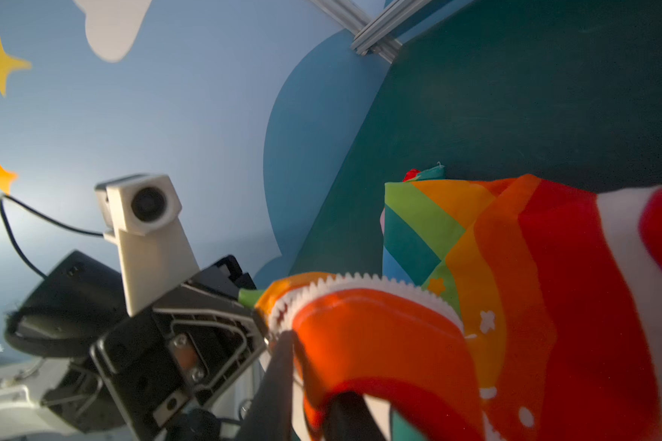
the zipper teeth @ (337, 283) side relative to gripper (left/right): right
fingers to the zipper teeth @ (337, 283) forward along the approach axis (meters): 0.009
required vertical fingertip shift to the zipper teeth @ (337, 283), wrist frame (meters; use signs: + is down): -0.021
